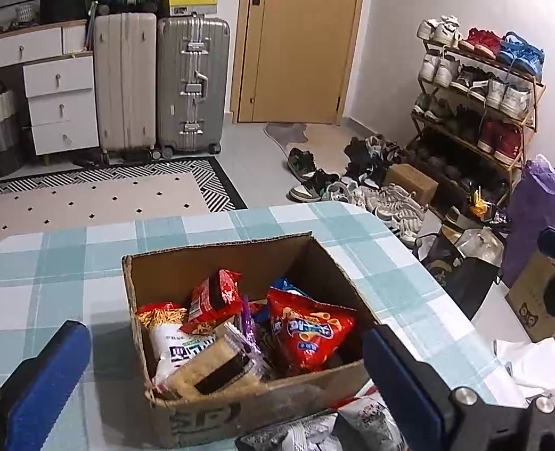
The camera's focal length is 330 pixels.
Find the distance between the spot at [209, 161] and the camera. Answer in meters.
1.932m.

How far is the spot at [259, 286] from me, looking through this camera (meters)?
0.405m.

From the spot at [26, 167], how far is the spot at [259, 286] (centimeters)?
191.7cm.

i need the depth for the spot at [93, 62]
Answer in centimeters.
136.3cm.

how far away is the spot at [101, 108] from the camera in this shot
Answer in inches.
60.3in.

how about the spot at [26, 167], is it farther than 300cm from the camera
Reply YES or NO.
NO.

